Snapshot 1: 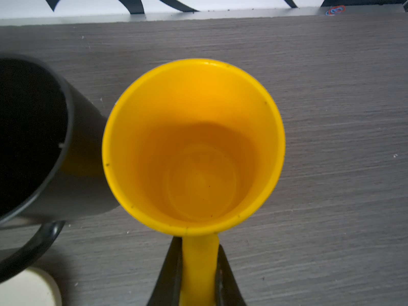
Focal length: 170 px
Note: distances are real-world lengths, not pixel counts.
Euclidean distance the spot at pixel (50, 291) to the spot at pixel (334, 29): 16.2 in
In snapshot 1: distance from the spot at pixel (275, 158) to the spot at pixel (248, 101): 1.2 in
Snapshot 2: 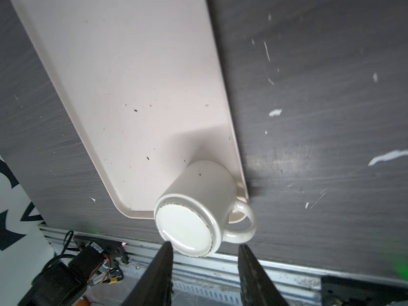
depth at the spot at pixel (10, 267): 20.6 in
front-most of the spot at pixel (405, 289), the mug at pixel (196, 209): the mug at pixel (196, 209)
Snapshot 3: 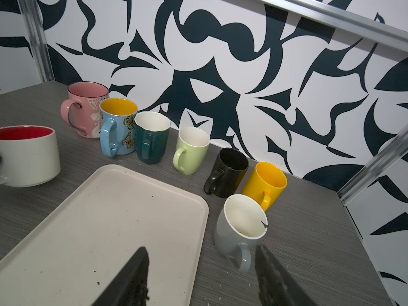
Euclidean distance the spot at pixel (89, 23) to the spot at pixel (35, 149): 18.7 in
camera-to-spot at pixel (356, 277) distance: 15.0 in
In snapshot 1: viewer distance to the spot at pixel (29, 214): 3.1 in
